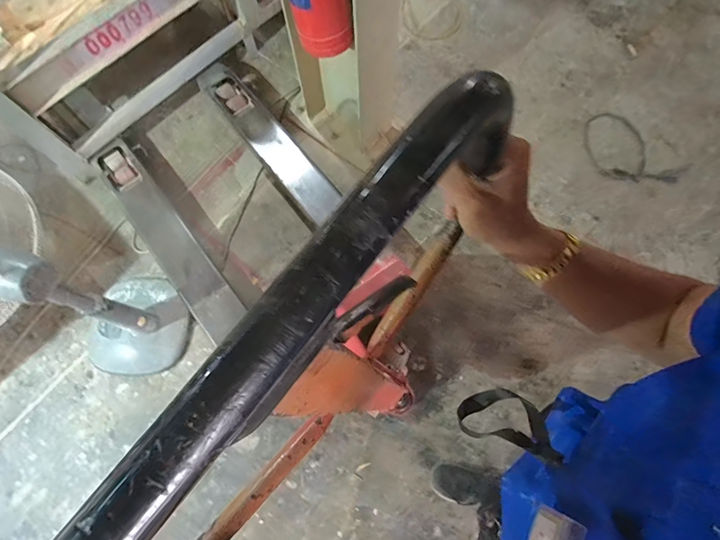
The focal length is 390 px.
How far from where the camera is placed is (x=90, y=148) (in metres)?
1.50

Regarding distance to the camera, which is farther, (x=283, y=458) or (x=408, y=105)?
(x=408, y=105)

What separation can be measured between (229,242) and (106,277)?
0.47 metres

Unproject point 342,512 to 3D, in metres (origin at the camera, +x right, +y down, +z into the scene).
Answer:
(-0.056, 0.761, 1.217)

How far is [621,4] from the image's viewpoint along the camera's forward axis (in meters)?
1.77

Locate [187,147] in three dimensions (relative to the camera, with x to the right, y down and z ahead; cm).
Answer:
(-72.8, -51.6, 163.7)

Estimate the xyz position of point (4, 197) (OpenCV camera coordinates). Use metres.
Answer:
(-0.821, -0.168, 0.895)

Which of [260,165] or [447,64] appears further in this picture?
[447,64]

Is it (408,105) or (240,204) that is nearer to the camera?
(240,204)

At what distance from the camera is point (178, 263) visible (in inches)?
55.99

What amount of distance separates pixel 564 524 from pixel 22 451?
5.458ft

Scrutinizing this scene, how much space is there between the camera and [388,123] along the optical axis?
1586mm

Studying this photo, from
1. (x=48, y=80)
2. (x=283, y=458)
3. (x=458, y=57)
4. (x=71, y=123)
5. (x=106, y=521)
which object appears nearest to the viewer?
(x=106, y=521)

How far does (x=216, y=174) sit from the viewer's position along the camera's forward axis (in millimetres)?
1601

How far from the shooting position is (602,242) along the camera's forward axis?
1.43 m

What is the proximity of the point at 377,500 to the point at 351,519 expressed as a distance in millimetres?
96

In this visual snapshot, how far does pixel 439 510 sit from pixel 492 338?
578mm

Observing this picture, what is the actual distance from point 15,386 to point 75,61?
1.15 m

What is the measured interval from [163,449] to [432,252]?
26.0 centimetres

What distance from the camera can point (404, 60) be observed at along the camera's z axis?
1717mm

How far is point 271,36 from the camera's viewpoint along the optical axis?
1770 millimetres

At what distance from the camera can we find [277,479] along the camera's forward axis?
32.6 centimetres

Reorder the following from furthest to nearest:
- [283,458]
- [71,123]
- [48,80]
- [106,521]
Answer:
1. [71,123]
2. [48,80]
3. [283,458]
4. [106,521]
